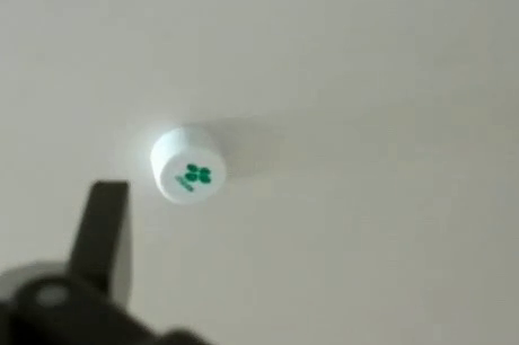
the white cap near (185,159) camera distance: 0.337 m
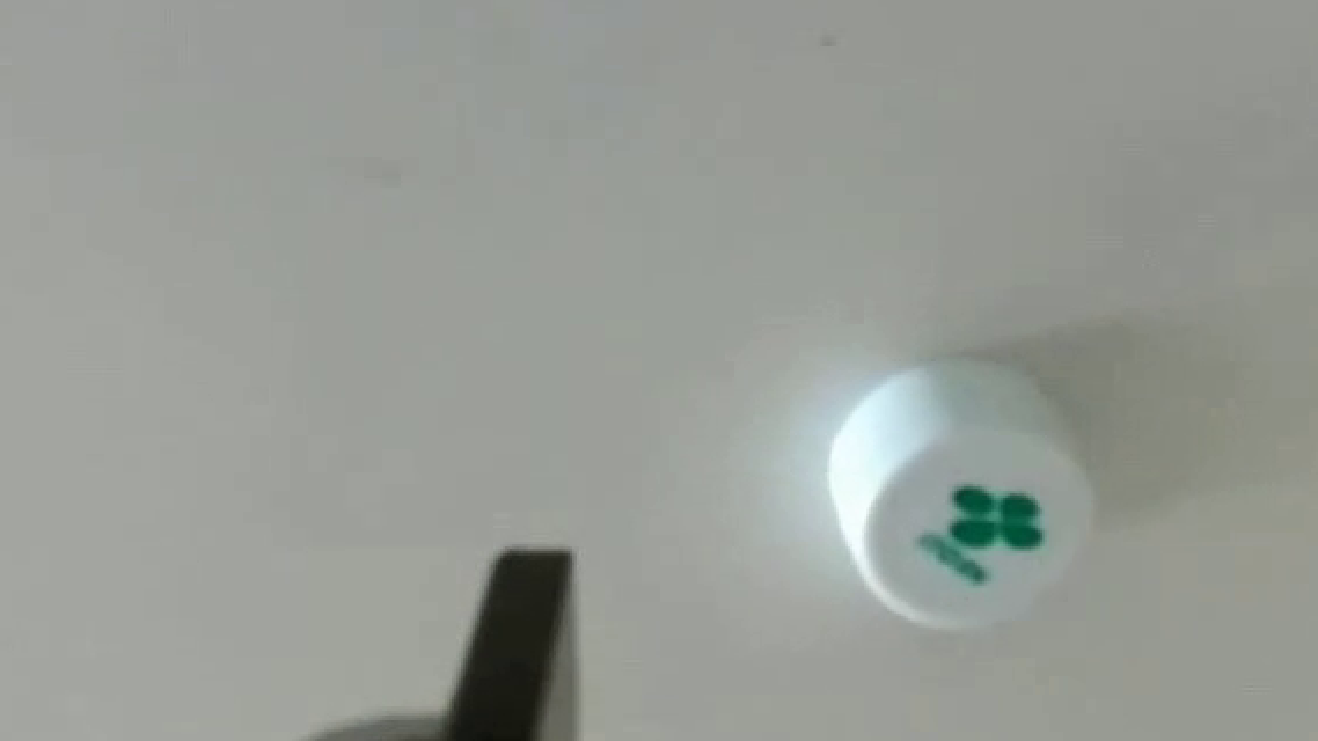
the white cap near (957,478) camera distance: 0.203 m
